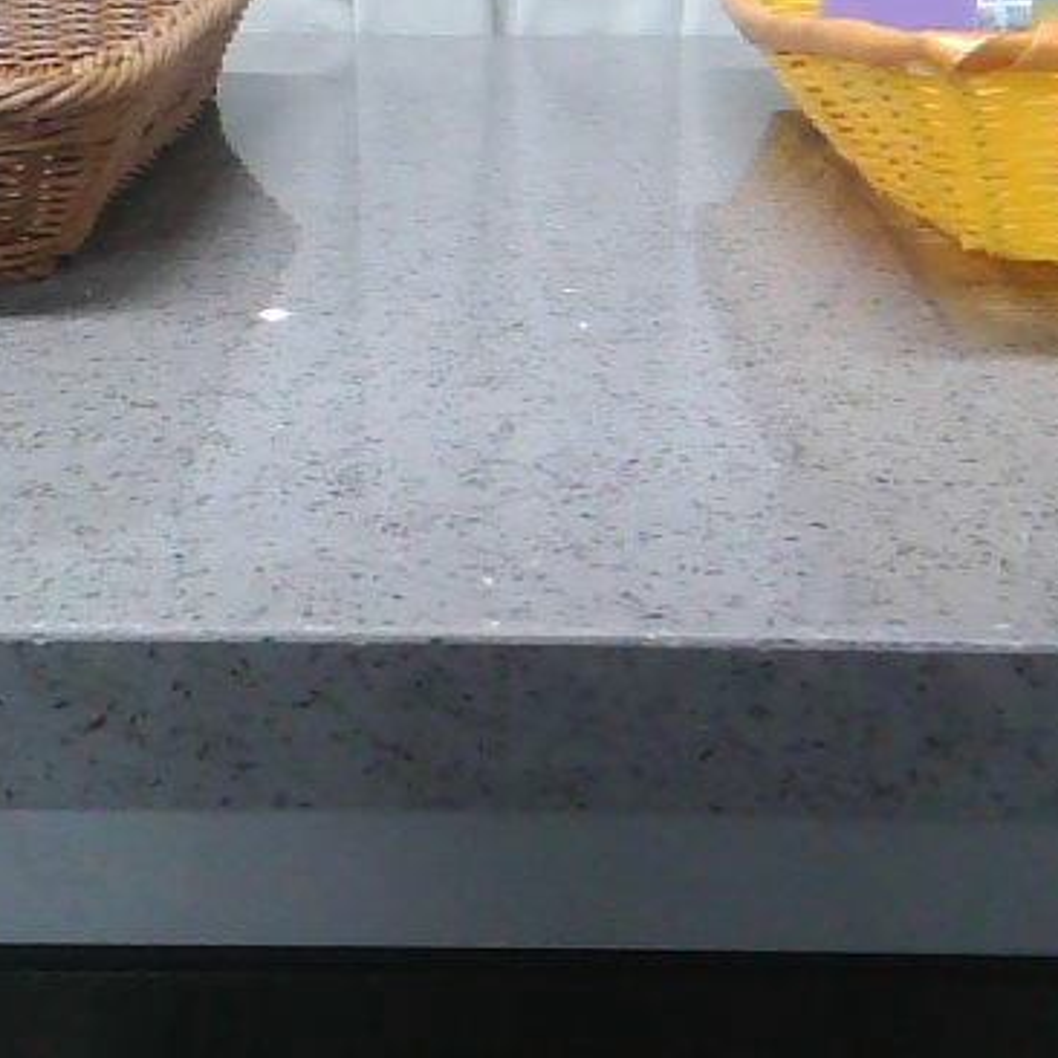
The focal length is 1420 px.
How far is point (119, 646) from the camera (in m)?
0.253
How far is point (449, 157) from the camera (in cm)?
85.8
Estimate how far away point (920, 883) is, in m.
0.295
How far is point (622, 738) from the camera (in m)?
0.257
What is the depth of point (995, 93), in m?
0.333
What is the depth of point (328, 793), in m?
0.263
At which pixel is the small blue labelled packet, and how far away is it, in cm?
(1001, 1), 64.0 cm
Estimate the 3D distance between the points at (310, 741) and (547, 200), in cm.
64.3
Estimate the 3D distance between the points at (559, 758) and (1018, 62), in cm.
18.9
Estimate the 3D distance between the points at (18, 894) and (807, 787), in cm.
16.5
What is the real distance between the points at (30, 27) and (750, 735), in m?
0.551
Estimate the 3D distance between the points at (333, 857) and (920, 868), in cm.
12.1
